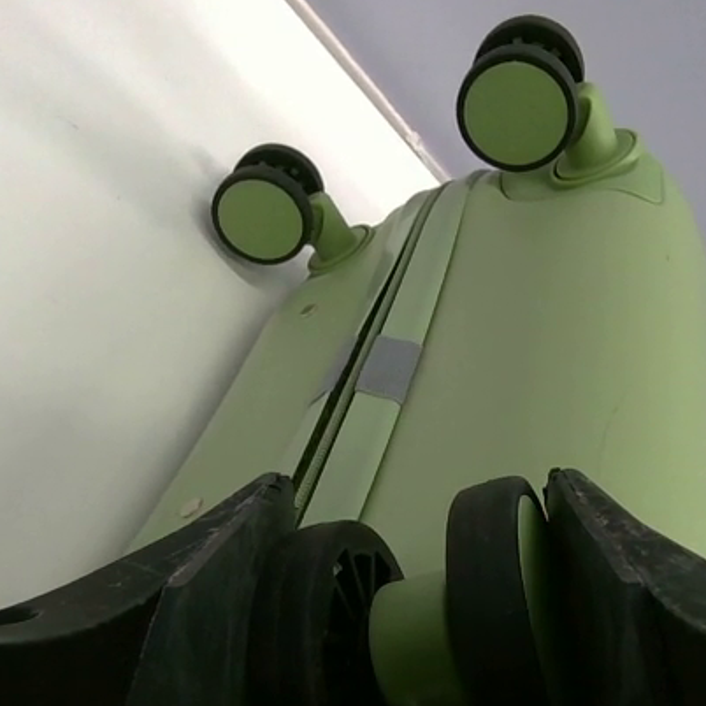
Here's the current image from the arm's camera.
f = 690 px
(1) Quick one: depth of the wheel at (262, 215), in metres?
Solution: 0.371 m
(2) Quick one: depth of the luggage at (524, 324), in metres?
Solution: 0.254 m
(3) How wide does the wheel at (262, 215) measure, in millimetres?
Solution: 51 mm
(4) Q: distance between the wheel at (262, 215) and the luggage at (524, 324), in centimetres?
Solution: 18.8 cm
